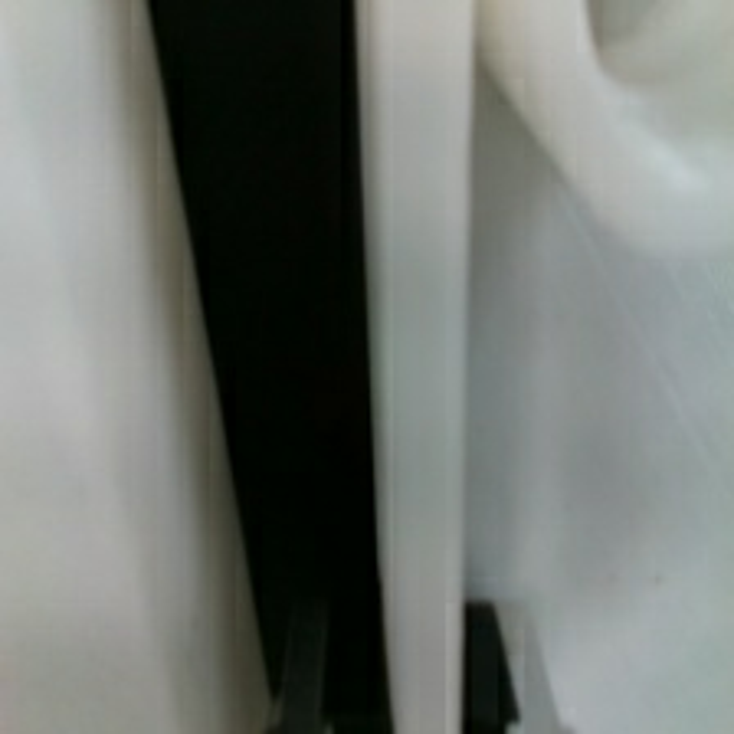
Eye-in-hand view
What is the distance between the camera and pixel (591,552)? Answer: 9.1 centimeters, roughly.
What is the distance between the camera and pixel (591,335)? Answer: 7.9 centimeters, roughly.
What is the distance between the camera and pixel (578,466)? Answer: 8.6 centimeters, roughly.
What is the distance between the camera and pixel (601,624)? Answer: 9.7 centimeters, roughly.
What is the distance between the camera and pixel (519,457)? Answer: 8.4 centimeters, roughly.
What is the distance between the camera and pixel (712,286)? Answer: 7.9 centimeters, roughly.
